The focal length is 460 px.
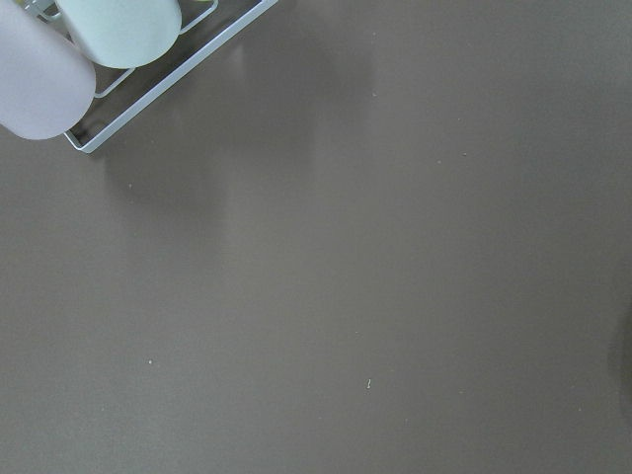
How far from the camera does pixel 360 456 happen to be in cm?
38.3

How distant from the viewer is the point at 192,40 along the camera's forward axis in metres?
0.396

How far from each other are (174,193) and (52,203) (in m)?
0.109

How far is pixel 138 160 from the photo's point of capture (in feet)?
1.305

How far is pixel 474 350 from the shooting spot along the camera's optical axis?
0.380 m

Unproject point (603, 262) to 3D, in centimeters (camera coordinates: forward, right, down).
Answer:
(37.6, 23.6, 1.8)

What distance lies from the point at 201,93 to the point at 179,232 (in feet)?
0.399

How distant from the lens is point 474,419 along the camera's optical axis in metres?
0.379

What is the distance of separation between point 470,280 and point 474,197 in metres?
0.070

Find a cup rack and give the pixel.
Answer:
[108, 68]

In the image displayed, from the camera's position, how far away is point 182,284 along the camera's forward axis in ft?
1.291

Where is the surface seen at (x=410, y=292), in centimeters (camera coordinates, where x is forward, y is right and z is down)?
(38.3, 7.8, 4.4)

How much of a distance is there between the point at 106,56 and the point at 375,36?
21.4cm

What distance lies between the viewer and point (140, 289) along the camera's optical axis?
0.395 m

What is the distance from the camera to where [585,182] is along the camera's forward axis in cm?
37.8
